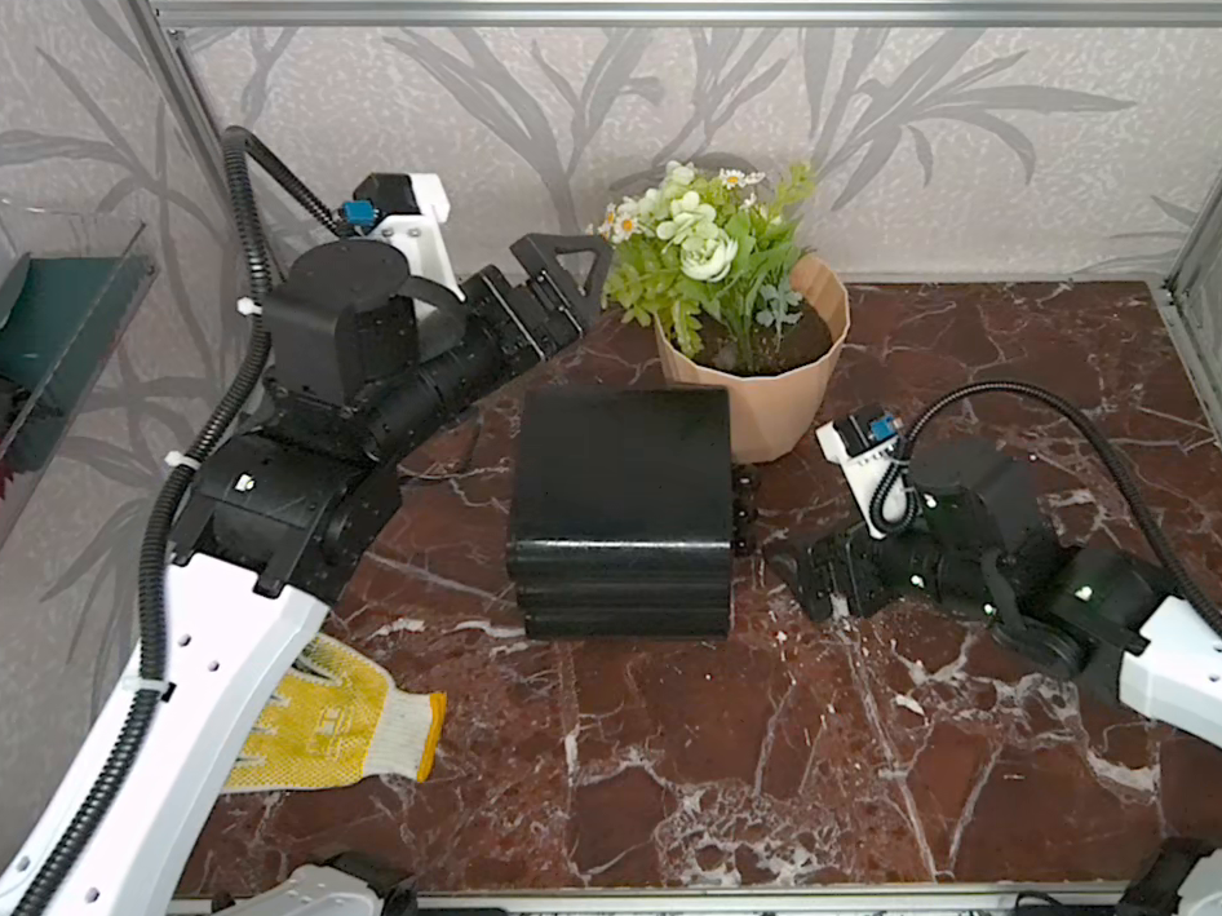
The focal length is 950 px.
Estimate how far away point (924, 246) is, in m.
1.24
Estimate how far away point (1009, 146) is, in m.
1.12
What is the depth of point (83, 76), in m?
0.89
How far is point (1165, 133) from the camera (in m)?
1.11
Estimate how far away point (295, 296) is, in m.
0.45
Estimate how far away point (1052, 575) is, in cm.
60.3
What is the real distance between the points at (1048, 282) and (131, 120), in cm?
108.1
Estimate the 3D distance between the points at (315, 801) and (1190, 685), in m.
0.71
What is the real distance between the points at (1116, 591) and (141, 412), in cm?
92.8
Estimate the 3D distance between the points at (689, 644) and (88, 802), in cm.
59.8
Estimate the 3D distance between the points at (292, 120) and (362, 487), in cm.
76.1
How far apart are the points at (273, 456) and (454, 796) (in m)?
0.50
